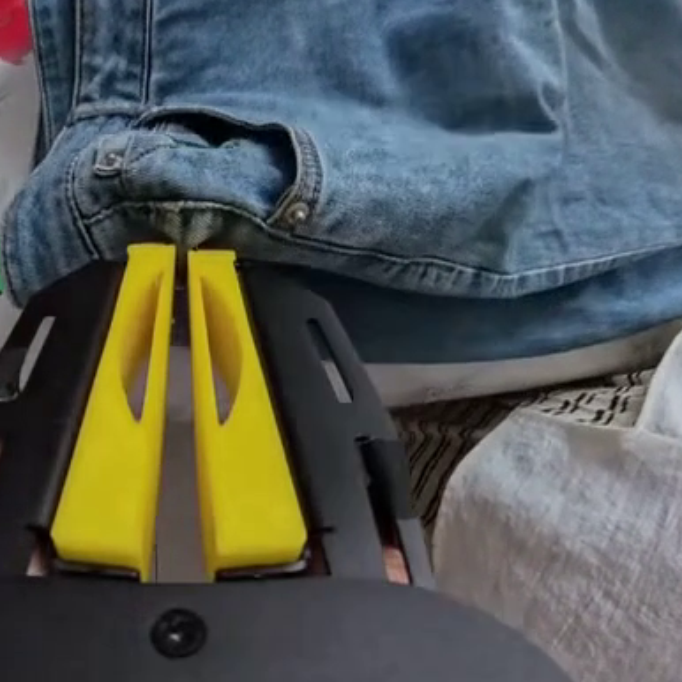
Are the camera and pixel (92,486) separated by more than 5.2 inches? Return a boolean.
False
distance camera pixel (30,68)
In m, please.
0.235 metres.
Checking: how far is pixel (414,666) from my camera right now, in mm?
55 millimetres.
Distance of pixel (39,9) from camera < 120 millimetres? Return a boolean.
False
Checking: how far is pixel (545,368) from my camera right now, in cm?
35.3 centimetres.
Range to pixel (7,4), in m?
0.225 metres.
